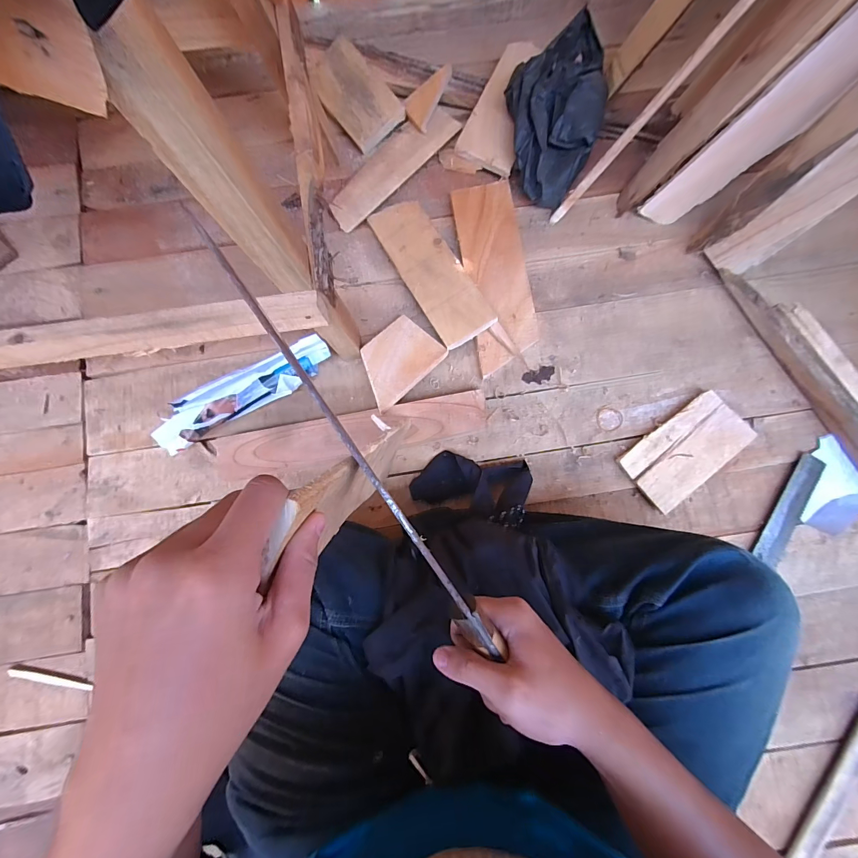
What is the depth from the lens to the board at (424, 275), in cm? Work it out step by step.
Opposite edges: (389, 206), (475, 337)
Real span across the line of sight ≈ 23.8 cm
Apparent span = √((475 − 389)² + (337 − 206)²) = 157 px
Focal length ≈ 380 px
Distance = focal length × real span / apparent span = 380 × 23.8 / 157 = 57.6 cm
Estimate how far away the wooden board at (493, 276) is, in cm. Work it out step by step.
Opposite edges: (477, 185), (508, 362)
Real span across the line of sight ≈ 28.0 cm
Apparent span = √((508 − 477)² + (362 − 185)²) = 180 px
Distance = focal length × real span / apparent span = 380 × 28.0 / 180 = 59.1 cm
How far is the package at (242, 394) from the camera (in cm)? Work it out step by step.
Opposite edges: (152, 439), (328, 347)
Real span across the line of sight ≈ 28.8 cm
Apparent span = √((328 − 152)² + (439 − 347)²) = 199 px
Distance = focal length × real span / apparent span = 380 × 28.8 / 199 = 55.0 cm
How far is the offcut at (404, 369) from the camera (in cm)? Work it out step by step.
Opposite edges: (376, 405), (442, 344)
Real span across the line of sight ≈ 13.3 cm
Apparent span = √((442 − 376)² + (405 − 344)²) = 90 px
Distance = focal length × real span / apparent span = 380 × 13.3 / 90 = 56.2 cm
